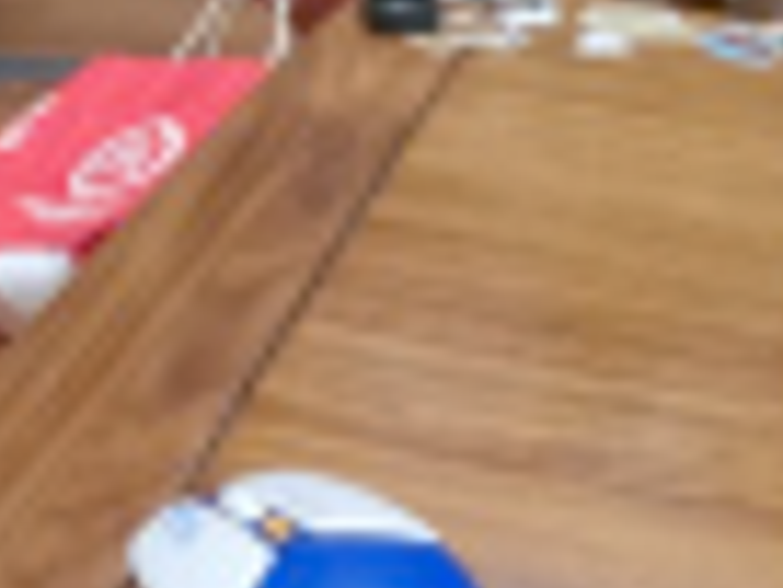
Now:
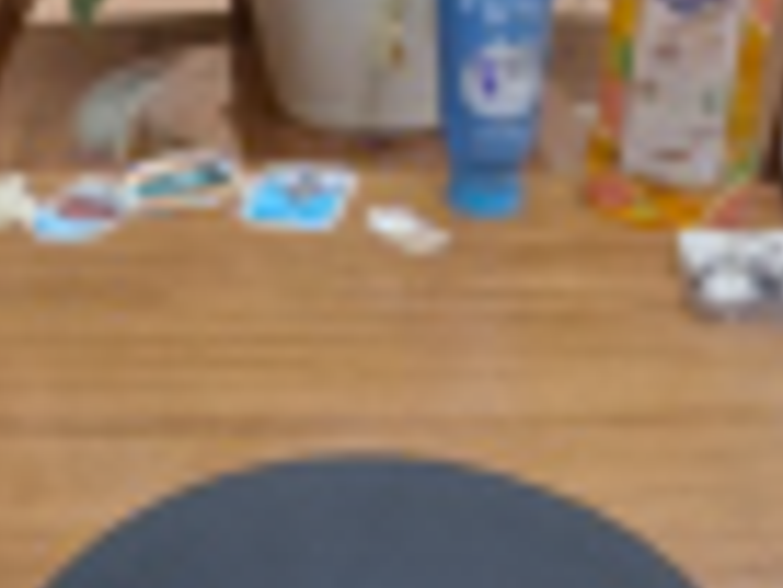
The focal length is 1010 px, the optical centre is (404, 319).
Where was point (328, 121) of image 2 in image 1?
out of view
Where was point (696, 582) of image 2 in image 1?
out of view
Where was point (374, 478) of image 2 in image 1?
out of view
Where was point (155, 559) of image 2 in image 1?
out of view
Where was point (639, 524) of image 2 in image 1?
out of view
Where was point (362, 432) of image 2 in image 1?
out of view
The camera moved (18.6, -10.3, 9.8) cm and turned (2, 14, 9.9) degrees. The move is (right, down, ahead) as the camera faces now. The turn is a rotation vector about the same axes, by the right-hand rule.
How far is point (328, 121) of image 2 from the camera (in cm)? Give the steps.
In image 1: out of view, so can't triangulate
Estimated depth ~ 93.7 cm
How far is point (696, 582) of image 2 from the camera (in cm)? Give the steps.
In image 1: out of view, so can't triangulate
Estimated depth ~ 29.5 cm
